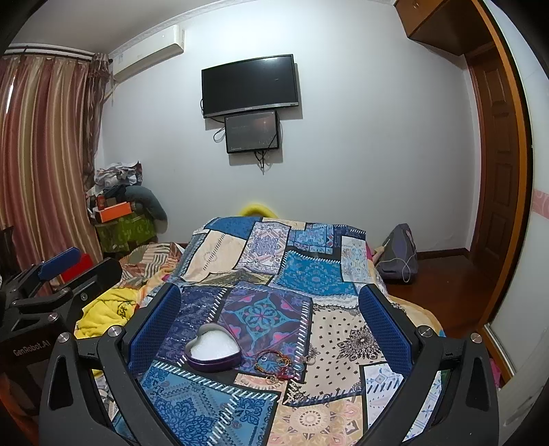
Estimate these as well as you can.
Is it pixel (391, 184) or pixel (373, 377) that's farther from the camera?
Pixel (391, 184)
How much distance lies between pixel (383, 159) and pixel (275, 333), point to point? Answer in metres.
1.52 m
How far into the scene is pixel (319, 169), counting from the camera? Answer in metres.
1.51 m
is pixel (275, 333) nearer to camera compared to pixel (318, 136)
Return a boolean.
True
